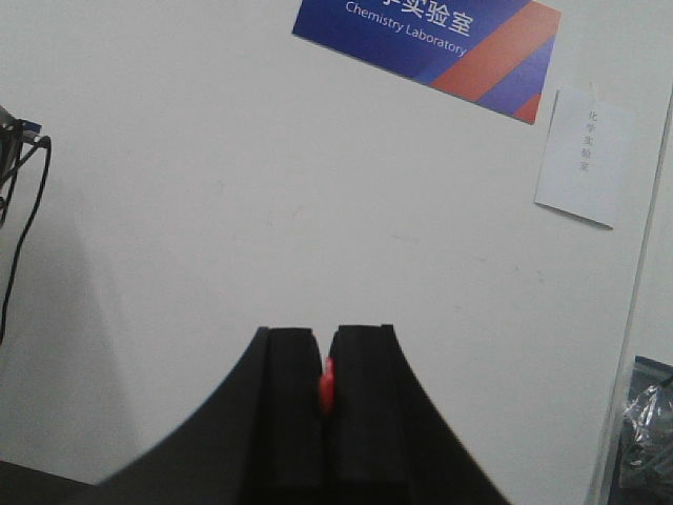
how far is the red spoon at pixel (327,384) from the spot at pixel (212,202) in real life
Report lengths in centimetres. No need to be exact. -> 99 centimetres
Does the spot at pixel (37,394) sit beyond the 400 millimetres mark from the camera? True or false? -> True
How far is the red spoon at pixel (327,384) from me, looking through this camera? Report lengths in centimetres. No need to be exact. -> 9 centimetres
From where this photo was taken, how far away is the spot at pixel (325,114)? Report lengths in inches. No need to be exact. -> 44 inches
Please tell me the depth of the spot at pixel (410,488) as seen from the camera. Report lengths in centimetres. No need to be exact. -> 7 centimetres
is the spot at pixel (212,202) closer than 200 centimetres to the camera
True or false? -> True
